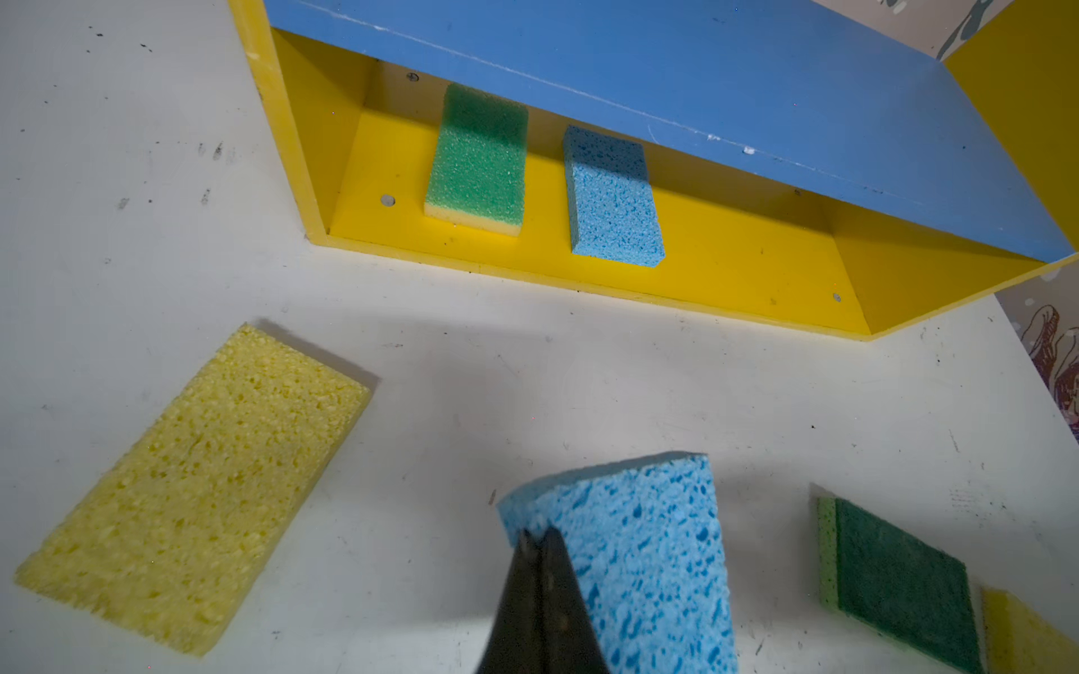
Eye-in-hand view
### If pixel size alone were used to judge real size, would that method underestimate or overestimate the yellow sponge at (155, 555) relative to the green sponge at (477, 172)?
Overestimate

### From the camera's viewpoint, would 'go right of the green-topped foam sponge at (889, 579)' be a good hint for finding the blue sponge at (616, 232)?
No

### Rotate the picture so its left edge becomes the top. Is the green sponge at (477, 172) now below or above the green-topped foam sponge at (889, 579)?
Above

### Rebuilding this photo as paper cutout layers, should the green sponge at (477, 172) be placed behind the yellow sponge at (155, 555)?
Yes

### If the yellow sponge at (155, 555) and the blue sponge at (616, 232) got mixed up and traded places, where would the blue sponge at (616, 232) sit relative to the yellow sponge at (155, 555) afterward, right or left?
Left

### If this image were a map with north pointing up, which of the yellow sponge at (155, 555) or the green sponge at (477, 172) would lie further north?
The green sponge

